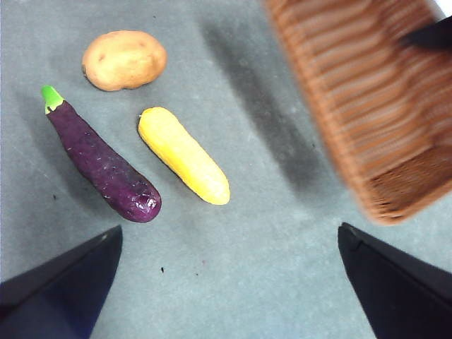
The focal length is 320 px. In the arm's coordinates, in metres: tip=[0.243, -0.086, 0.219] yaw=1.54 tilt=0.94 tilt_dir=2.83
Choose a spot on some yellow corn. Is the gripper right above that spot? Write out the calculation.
Yellow corn: at (184, 156)
Going straight down, the gripper lands at: (154, 305)
Offset right in the picture: about 0.009 m
Offset up in the picture: about 0.141 m
Picture right, in the arm's axes = (cos(yaw), sin(yaw)) = (cos(1.54), sin(1.54)) = (0.031, 1.000)
Picture up, in the arm's axes = (-sin(yaw), cos(yaw)) = (-1.000, 0.031)
Move = offset right * picture right + offset up * picture up = 0.009 * (0.031, 1.000) + 0.141 * (-1.000, 0.031) = (-0.141, 0.013) m
New position = tip + move = (0.243, -0.086) + (-0.141, 0.013) = (0.102, -0.073) m
Distance to move = sqrt((-0.141)^2 + 0.013^2) = 0.142 m
Lined up (within 0.02 m)? 0.142 >= 0.02, so no
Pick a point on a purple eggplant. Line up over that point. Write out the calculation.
Purple eggplant: at (102, 162)
Going straight down, the gripper lands at: (154, 305)
Offset right in the picture: about -0.069 m
Offset up in the picture: about 0.118 m
Picture right, in the arm's axes = (cos(yaw), sin(yaw)) = (cos(1.54), sin(1.54)) = (0.031, 1.000)
Picture up, in the arm's axes = (-sin(yaw), cos(yaw)) = (-1.000, 0.031)
Move = offset right * picture right + offset up * picture up = -0.069 * (0.031, 1.000) + 0.118 * (-1.000, 0.031) = (-0.120, -0.065) m
New position = tip + move = (0.243, -0.086) + (-0.120, -0.065) = (0.123, -0.151) m
Distance to move = sqrt((-0.120)^2 + (-0.065)^2) = 0.136 m
Lined up already (within 0.02 m)? 0.136 >= 0.02, so no
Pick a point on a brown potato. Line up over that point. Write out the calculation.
Brown potato: at (125, 59)
Going straight down, the gripper lands at: (154, 305)
Offset right in the picture: about -0.068 m
Offset up in the picture: about 0.238 m
Picture right, in the arm's axes = (cos(yaw), sin(yaw)) = (cos(1.54), sin(1.54)) = (0.031, 1.000)
Picture up, in the arm's axes = (-sin(yaw), cos(yaw)) = (-1.000, 0.031)
Move = offset right * picture right + offset up * picture up = -0.068 * (0.031, 1.000) + 0.238 * (-1.000, 0.031) = (-0.240, -0.061) m
New position = tip + move = (0.243, -0.086) + (-0.240, -0.061) = (0.003, -0.147) m
Distance to move = sqrt((-0.240)^2 + (-0.061)^2) = 0.248 m
Lined up already (within 0.02 m)? 0.248 >= 0.02, so no
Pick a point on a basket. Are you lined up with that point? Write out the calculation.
Basket: at (367, 99)
Going straight down, the gripper lands at: (154, 305)
Offset right in the picture: about 0.209 m
Offset up in the picture: about 0.224 m
Picture right, in the arm's axes = (cos(yaw), sin(yaw)) = (cos(1.54), sin(1.54)) = (0.031, 1.000)
Picture up, in the arm's axes = (-sin(yaw), cos(yaw)) = (-1.000, 0.031)
Move = offset right * picture right + offset up * picture up = 0.209 * (0.031, 1.000) + 0.224 * (-1.000, 0.031) = (-0.218, 0.216) m
New position = tip + move = (0.243, -0.086) + (-0.218, 0.216) = (0.025, 0.130) m
Distance to move = sqrt((-0.218)^2 + 0.216^2) = 0.307 m
Lined up (within 0.02 m)? 0.307 >= 0.02, so no
